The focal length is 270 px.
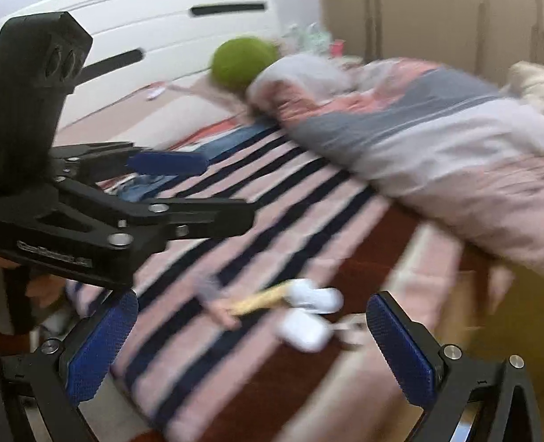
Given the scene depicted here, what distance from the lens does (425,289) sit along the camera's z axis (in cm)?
31.2

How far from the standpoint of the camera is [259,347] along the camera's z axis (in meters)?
0.293

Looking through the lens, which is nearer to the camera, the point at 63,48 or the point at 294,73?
the point at 63,48

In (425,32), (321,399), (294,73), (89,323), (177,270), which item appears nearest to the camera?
(89,323)

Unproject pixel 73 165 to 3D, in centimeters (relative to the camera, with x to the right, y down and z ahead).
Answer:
(-11.6, -3.2, 12.8)

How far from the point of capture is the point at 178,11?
2.795 ft

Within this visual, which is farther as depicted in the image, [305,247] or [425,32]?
[425,32]

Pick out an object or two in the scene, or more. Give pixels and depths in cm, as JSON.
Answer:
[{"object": "white headboard", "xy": [144, 31], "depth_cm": 78.4}, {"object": "white cases", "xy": [305, 334], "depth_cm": 28.7}, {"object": "yellow bar", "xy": [261, 299], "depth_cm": 32.6}]

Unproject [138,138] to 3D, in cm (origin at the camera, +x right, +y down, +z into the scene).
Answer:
(-33.8, -21.0, 61.6)

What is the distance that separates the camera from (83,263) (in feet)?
0.264

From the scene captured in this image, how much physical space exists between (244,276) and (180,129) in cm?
49.1

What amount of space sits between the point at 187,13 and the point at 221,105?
581mm

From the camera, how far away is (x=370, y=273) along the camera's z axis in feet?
1.133

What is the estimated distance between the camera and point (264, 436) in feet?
0.696

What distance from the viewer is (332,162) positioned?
23.49 inches

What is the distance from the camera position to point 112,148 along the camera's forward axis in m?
0.169

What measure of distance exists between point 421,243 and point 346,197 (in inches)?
6.59

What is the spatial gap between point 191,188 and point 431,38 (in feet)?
6.281
